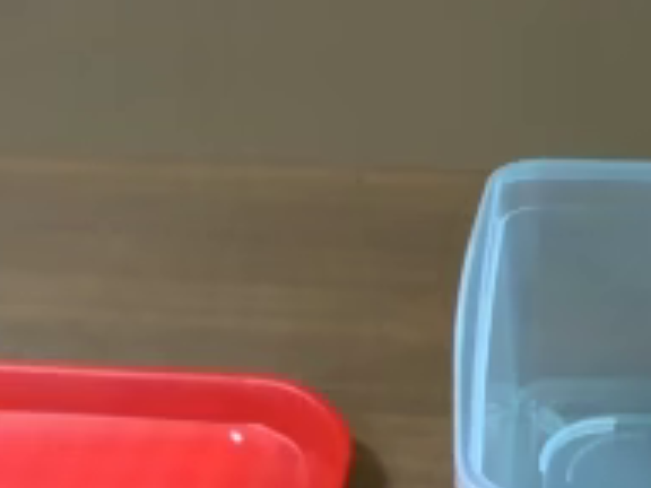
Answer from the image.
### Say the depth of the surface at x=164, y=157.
About 26.4in

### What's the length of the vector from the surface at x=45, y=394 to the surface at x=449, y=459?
About 6.3in

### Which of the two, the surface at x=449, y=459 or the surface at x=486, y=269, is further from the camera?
The surface at x=449, y=459

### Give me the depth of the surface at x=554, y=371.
About 16.4in

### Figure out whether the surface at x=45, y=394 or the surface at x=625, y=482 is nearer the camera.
The surface at x=625, y=482

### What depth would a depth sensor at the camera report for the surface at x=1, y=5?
About 25.5in

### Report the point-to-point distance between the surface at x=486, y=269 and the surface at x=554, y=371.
About 4.2in

